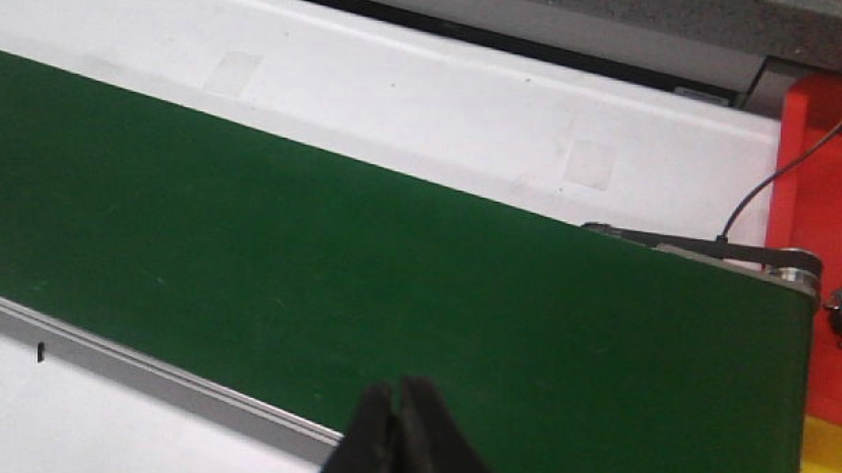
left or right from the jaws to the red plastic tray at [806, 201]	right
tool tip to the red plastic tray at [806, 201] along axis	33 centimetres
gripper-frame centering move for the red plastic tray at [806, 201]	right 26 centimetres, down 6 centimetres
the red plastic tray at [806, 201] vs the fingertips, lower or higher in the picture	higher
